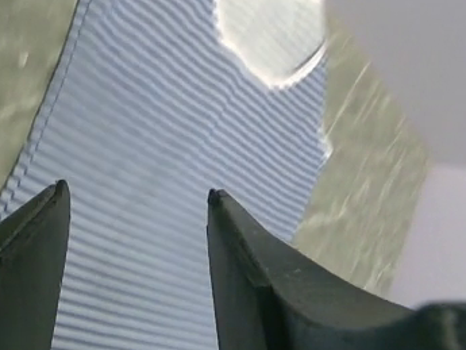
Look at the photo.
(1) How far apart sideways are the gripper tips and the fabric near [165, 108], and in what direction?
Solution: 0.9 cm to the right
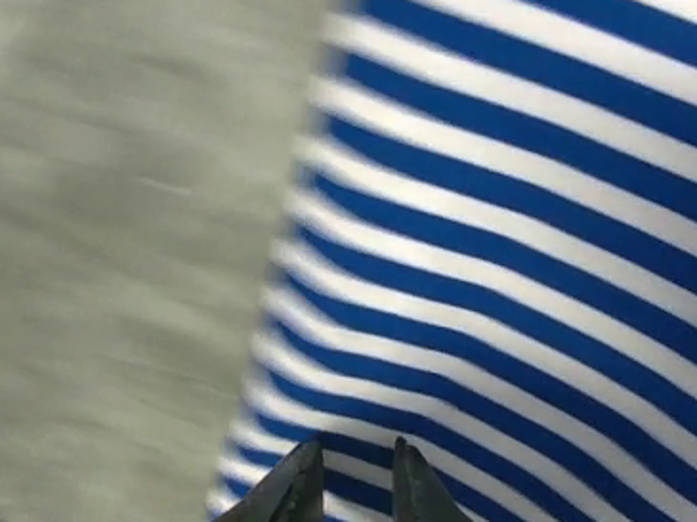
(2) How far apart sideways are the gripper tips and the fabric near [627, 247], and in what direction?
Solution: 4.5 cm to the right
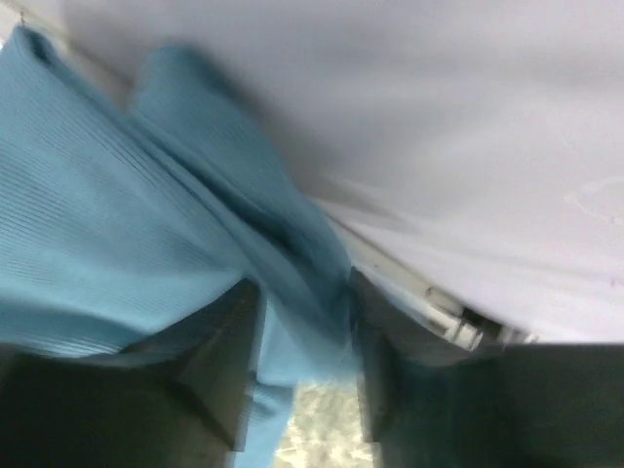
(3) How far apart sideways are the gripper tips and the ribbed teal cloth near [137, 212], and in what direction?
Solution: 5.9 cm to the left
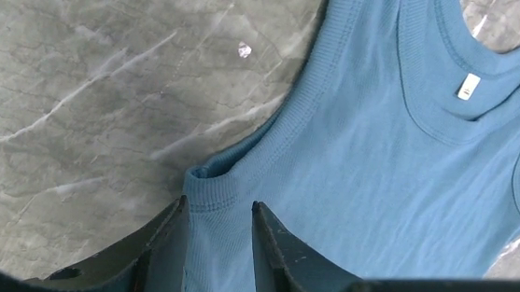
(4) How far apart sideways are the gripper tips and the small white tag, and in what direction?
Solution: 16.4 cm to the right
